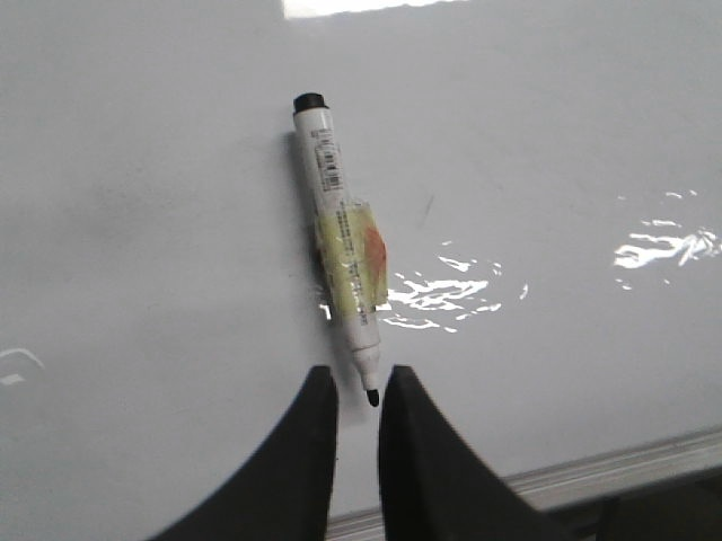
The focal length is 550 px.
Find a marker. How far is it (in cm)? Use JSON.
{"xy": [350, 241], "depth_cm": 22.3}
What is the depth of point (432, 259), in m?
0.255
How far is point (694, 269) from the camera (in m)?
0.279
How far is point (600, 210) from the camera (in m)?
0.270
